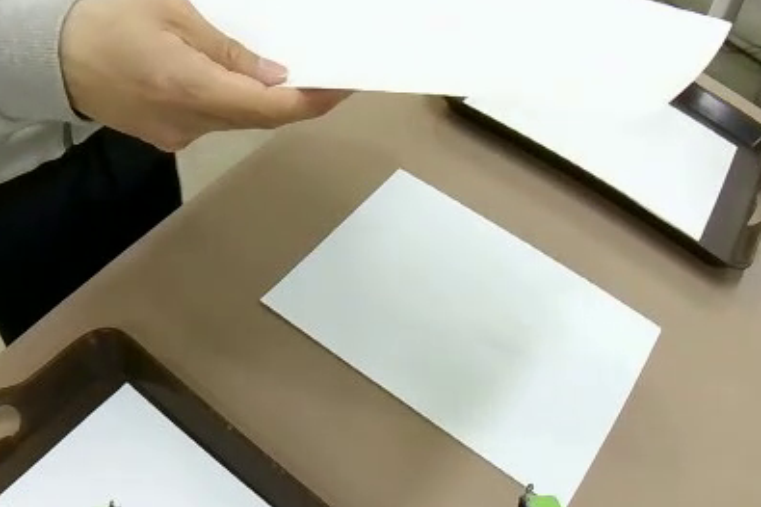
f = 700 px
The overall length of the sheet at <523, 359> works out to 29.4 centimeters.
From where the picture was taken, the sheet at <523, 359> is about 55.9 centimeters away.
